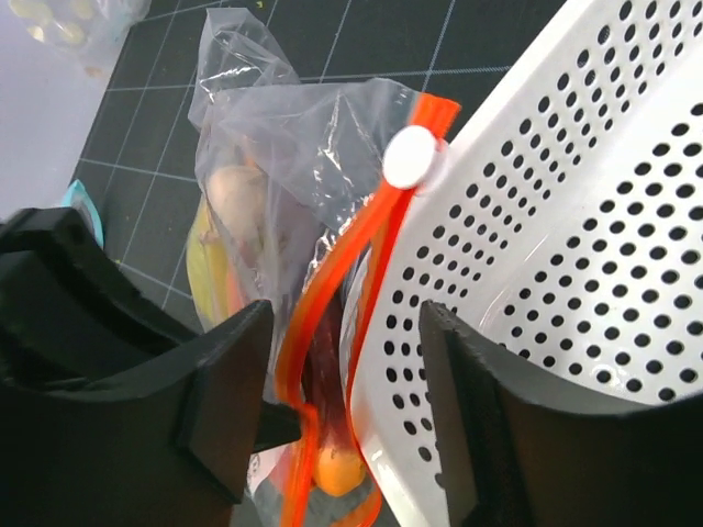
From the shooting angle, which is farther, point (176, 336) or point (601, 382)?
point (601, 382)

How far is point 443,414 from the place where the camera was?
0.12 metres

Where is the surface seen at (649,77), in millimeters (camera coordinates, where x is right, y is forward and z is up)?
(140, 200, 87)

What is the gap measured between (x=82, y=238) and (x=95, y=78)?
0.62 m

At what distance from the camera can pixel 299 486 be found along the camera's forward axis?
19.0cm

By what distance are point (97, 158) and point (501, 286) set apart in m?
0.56

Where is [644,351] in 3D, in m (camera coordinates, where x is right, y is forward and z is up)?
(0.131, 0.191, -0.040)

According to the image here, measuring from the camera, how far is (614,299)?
0.20 m

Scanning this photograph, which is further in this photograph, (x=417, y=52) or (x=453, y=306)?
(x=417, y=52)

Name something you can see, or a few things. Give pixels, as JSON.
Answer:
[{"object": "pale peach ball", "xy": [232, 189]}]

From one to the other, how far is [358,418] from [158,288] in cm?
31.8

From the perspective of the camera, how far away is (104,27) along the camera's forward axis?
0.60 meters

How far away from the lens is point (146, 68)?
0.56 metres

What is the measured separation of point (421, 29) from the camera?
316 millimetres

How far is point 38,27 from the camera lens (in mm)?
573

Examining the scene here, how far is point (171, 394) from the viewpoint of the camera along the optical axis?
69mm

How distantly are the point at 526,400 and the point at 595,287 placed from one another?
0.17 m

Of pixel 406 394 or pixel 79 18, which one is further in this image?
pixel 79 18
